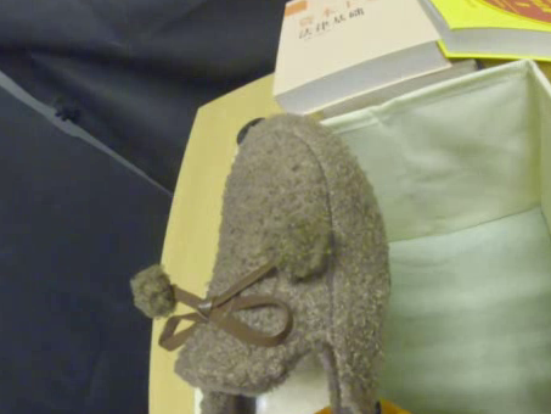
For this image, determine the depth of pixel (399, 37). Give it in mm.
326 mm or so.

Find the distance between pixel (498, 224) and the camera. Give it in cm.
Maybe 28.8 cm.

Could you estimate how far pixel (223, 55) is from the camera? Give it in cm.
66.9 cm.

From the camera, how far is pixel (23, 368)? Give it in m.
Maybe 0.577 m.

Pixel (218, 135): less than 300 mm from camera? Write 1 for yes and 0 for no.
0

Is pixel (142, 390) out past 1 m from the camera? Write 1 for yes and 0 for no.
0

